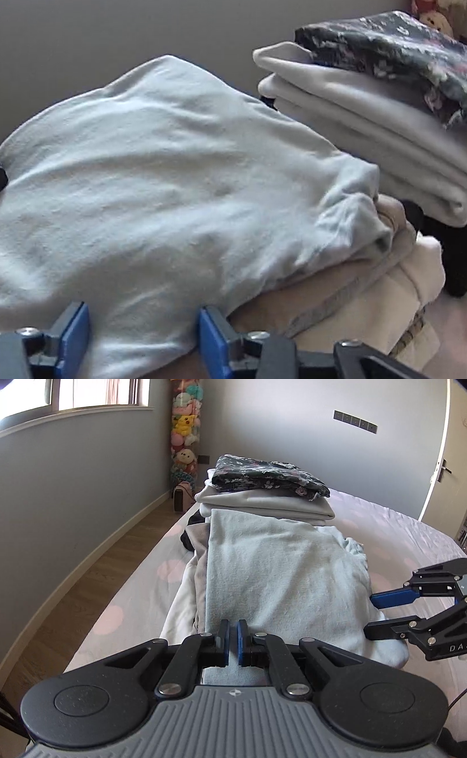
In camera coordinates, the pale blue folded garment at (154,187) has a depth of 17.1 cm.
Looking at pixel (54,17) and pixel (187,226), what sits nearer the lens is pixel (187,226).
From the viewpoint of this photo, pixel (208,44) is 136.1 cm away.
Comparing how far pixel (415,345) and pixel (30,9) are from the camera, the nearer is pixel (415,345).
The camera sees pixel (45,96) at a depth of 115.1 cm.
